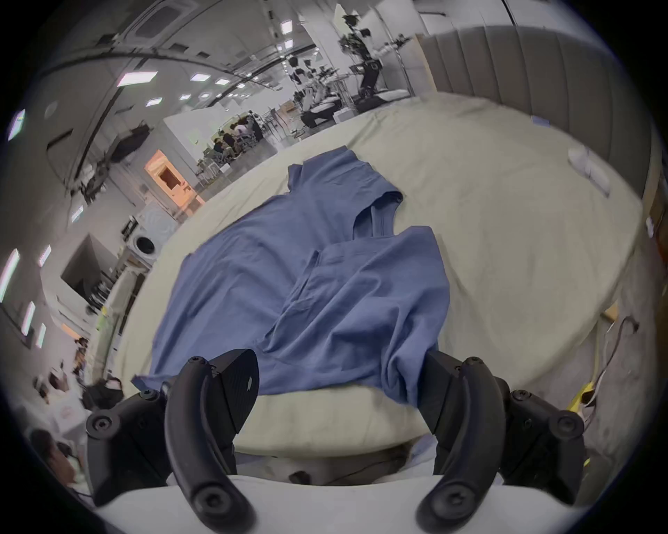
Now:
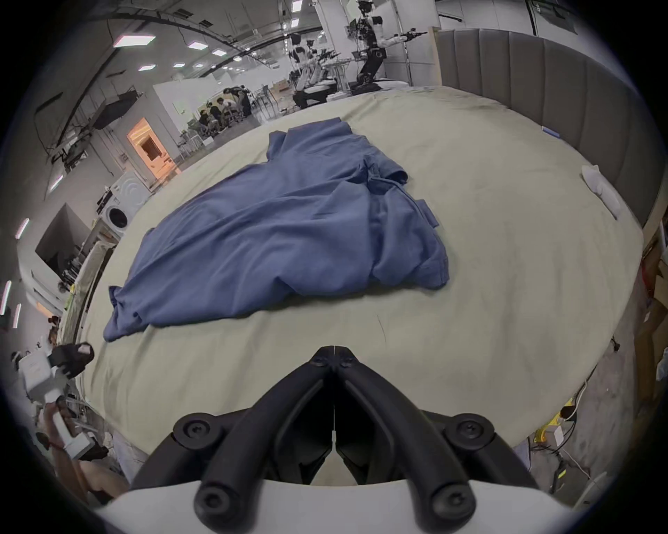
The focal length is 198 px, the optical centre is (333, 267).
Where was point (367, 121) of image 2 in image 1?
[370, 144]
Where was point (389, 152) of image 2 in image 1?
[389, 174]
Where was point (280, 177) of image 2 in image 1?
[302, 207]
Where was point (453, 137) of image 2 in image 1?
[444, 150]
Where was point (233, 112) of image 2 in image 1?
[245, 138]
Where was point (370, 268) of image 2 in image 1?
moved
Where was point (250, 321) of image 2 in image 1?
moved
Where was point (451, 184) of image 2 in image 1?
[439, 197]
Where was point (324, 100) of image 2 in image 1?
[331, 118]
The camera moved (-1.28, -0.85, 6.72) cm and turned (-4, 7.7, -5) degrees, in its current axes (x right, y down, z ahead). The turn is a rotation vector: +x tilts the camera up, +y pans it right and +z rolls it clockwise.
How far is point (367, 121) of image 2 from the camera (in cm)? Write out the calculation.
Match in image 1: (370, 144)
Lens distortion: too large to triangulate
Depth ~ 39.6 cm
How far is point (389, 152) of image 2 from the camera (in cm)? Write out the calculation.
Match in image 1: (389, 174)
Lens distortion: too large to triangulate
Depth ~ 27.9 cm
